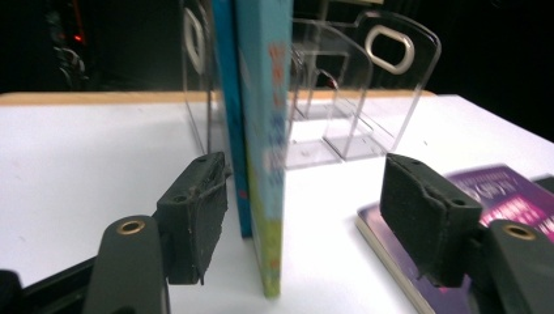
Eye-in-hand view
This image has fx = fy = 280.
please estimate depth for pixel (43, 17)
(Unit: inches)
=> 43.9 inches
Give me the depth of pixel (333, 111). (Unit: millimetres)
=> 338 millimetres
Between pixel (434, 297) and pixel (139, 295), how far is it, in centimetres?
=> 20.4 centimetres
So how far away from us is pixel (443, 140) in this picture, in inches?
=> 16.8 inches
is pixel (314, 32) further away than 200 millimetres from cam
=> yes
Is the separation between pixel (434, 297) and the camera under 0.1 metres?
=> no
